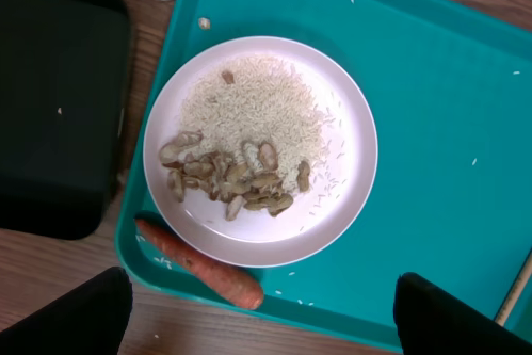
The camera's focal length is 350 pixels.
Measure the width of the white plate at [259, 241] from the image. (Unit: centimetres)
About 18.6 centimetres
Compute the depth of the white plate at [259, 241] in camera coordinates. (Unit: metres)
About 0.308 metres
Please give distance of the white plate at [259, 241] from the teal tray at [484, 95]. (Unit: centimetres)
About 23.4 centimetres
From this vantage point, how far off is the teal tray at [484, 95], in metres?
About 0.298 metres
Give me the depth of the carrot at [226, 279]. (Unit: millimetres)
About 292 millimetres
